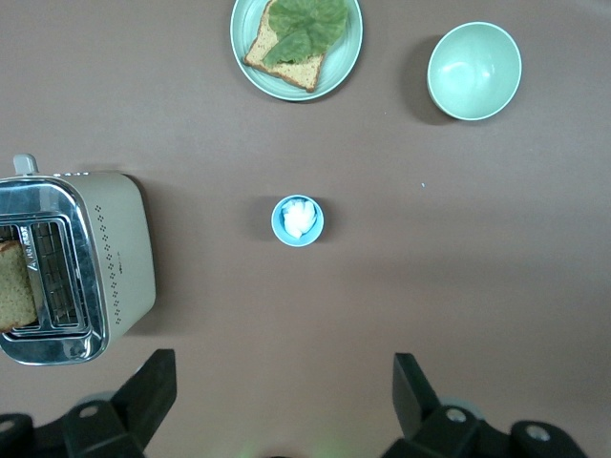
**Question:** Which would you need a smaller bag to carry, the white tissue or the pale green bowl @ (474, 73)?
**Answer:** the white tissue

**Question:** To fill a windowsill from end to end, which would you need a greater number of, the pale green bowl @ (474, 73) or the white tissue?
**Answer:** the white tissue

